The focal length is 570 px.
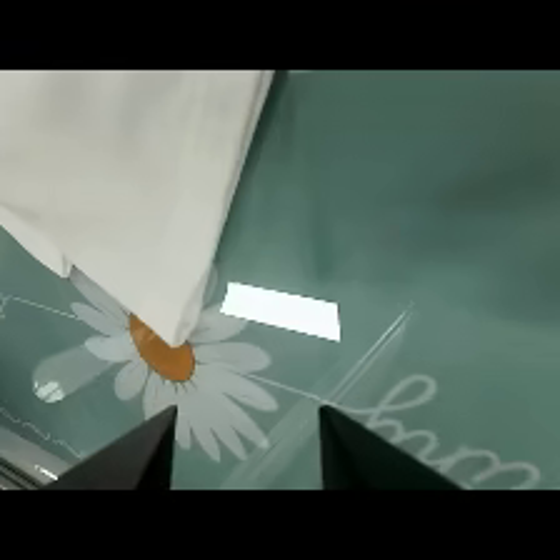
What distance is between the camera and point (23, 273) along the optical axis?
328mm

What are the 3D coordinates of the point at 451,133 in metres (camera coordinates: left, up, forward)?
(-0.052, 0.045, 0.144)

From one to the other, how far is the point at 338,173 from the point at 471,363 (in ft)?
0.230

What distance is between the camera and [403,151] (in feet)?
0.506

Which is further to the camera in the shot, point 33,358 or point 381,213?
point 33,358

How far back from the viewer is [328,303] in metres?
0.198

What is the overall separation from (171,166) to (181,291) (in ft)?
0.184

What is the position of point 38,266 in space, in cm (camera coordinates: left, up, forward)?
(11.1, 2.4, 31.2)

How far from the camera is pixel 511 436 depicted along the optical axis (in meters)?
0.179

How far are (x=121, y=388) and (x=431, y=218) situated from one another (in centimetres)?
21.6

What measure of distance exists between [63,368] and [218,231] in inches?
7.39

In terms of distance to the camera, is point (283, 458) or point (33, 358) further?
point (33, 358)

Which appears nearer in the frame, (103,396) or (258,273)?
(258,273)

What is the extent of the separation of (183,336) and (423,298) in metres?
0.121

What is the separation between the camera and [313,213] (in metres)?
0.182

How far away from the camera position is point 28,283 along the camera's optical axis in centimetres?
32.7

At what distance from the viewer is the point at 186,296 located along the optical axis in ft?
0.797

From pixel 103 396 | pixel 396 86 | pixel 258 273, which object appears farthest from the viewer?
pixel 103 396

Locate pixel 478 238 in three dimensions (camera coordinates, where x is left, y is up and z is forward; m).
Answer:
(-0.063, 0.019, 0.153)

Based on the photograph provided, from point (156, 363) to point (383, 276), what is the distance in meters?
0.145

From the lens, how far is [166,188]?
8.57 inches

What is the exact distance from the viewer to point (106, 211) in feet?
0.811

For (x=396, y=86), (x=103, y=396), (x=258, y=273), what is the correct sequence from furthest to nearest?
(x=103, y=396) > (x=258, y=273) > (x=396, y=86)
